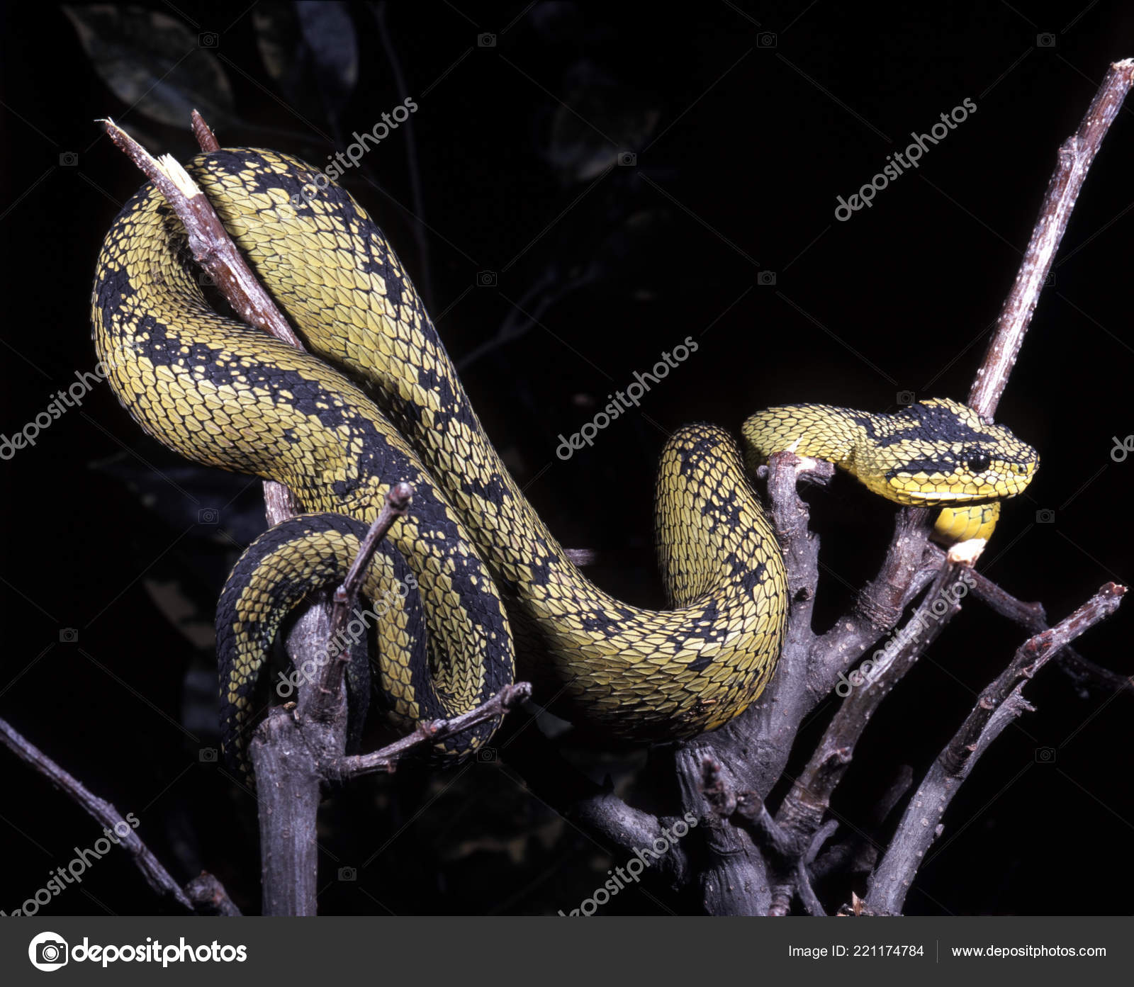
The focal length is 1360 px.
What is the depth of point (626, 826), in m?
0.26
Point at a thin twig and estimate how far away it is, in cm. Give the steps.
Pixel: (971, 750)
Edge pixels: (867, 902), (1109, 582)
Apparent span = sqrt((1109 - 867)**2 + (902 - 582)**2) = 401 px
Real span ~ 6.8 cm
Depth = focal length * real span / apparent span = 1360 * 6.8 / 401 = 23.1 cm
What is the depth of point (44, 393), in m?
0.30
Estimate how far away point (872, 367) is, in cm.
32.5
